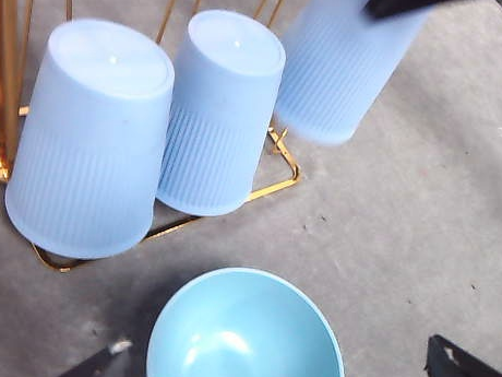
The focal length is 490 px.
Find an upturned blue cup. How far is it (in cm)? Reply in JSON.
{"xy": [334, 65], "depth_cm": 30.6}
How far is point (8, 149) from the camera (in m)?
0.300
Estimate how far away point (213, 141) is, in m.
0.291
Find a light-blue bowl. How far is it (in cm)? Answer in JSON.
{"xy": [247, 373], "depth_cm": 32.9}
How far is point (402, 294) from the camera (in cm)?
43.9
